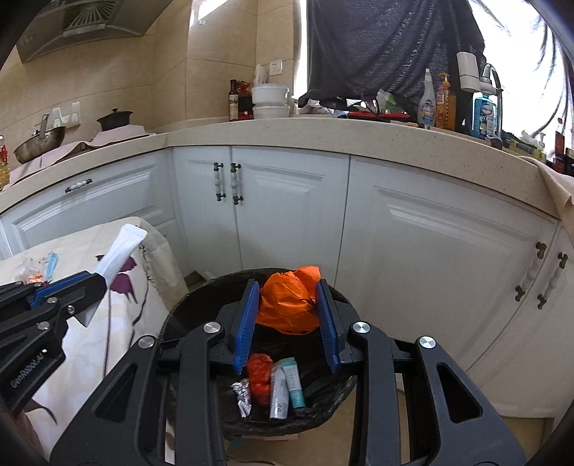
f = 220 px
spatial distance the trash bin @ [201, 305] to the red wrapper @ [260, 373]	0.147 m.
point-to-point distance the crumpled orange bag @ [291, 305]–the cluttered counter @ [359, 133]	0.315 m.
nearer to lens (the cluttered counter @ [359, 133] / the point at [234, 77])	The cluttered counter @ [359, 133].
dist the point at [184, 86] to the foil scrap @ [244, 394]	1.115 m.
further back: the crumpled orange bag @ [291, 305] or the trash bin @ [201, 305]	The trash bin.
viewer distance to the foil scrap @ [244, 394]	0.275 m.
